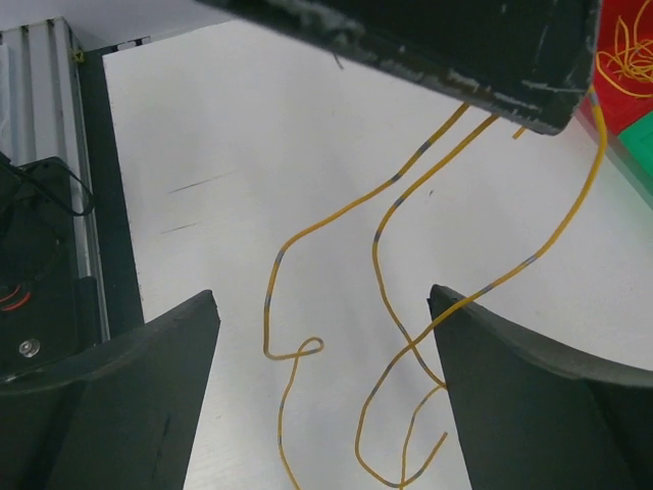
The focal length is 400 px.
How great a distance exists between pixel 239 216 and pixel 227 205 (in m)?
0.017

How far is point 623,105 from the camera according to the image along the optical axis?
0.345 meters

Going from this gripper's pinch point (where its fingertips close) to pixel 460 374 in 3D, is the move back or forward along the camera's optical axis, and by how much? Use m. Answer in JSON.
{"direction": "back", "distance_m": 0.030}

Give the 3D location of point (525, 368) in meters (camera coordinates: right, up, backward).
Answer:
(0.040, -0.024, -0.080)

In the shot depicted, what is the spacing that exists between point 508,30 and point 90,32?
588 millimetres

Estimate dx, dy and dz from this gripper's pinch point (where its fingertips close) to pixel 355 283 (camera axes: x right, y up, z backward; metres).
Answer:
(0.025, -0.010, -0.184)

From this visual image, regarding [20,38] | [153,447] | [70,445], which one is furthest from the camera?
[20,38]

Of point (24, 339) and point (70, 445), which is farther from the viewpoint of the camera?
point (24, 339)

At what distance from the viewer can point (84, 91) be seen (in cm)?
44.2

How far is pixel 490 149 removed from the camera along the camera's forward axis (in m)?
0.382

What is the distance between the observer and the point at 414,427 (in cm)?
28.8

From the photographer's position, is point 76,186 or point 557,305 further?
point 76,186

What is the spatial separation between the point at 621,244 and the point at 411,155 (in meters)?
0.198

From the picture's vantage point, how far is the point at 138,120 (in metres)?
0.410

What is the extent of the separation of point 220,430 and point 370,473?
112mm

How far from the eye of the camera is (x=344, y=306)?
12.81 inches

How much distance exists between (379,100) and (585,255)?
0.795 ft

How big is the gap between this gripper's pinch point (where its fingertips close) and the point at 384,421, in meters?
0.182

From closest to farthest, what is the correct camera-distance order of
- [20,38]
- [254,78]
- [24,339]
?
[24,339] < [254,78] < [20,38]

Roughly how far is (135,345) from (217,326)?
57mm

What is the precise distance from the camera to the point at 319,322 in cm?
32.1

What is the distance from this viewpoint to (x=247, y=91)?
0.421 metres

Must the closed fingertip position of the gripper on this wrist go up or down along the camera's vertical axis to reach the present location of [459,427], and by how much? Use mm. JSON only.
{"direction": "down", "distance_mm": 37}

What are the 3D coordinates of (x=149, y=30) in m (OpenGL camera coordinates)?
(-0.229, 0.283, -0.506)

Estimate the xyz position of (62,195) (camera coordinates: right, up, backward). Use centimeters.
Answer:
(-24.4, 5.1, -36.3)

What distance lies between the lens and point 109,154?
397 mm
